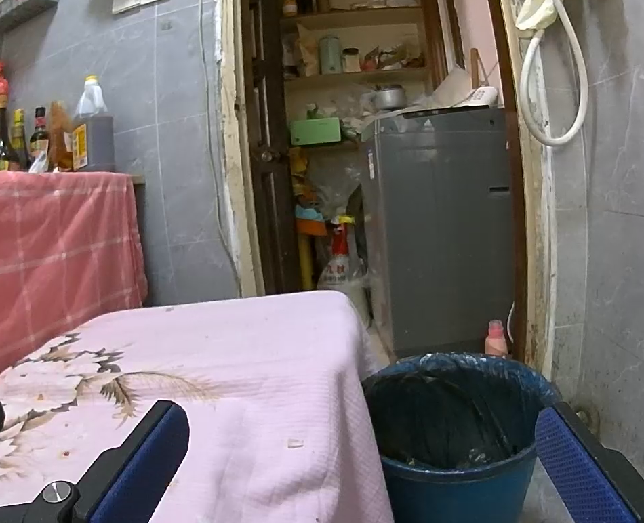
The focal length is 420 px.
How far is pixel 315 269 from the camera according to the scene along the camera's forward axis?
1929mm

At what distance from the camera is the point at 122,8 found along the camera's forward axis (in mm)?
846

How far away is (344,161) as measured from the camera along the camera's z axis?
2057mm

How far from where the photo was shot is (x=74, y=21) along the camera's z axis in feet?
2.83

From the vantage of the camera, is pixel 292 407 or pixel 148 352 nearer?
pixel 292 407

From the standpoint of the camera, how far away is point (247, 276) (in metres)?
0.96

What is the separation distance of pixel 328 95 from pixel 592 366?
70.47 inches

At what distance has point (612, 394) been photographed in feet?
2.46

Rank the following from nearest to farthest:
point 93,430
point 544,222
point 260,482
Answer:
point 260,482 → point 93,430 → point 544,222

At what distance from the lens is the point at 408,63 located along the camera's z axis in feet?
6.65

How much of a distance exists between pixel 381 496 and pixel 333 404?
0.11 metres

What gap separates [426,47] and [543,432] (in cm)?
231.0

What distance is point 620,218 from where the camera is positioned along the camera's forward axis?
0.71 meters

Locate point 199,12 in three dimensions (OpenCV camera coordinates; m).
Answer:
(-0.307, -0.604, 0.852)

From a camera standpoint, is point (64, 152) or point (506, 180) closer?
point (64, 152)

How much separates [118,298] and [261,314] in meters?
0.39

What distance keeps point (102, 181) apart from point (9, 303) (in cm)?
34.7

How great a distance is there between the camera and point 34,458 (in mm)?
239

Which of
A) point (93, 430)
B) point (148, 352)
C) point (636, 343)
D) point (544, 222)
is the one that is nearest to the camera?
point (93, 430)

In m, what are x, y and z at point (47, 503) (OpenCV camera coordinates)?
(-0.056, 0.046, 0.059)

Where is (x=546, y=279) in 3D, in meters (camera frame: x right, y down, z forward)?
(0.540, 0.039, 0.907)

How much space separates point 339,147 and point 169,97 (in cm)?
124.8

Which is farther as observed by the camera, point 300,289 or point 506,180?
point 300,289
